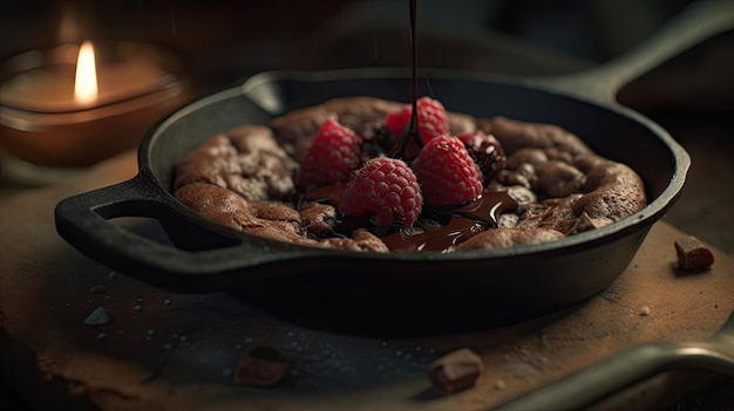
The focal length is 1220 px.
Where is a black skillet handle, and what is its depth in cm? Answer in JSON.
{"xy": [144, 249], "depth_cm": 29.2}
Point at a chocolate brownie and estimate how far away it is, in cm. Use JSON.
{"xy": [490, 220], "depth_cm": 34.8}
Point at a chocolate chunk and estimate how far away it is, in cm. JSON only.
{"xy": [455, 371], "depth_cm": 29.7}
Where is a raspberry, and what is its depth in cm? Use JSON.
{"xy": [384, 192], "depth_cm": 33.5}
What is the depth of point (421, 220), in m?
0.349
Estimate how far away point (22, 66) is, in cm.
48.5
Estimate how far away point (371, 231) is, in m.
0.341
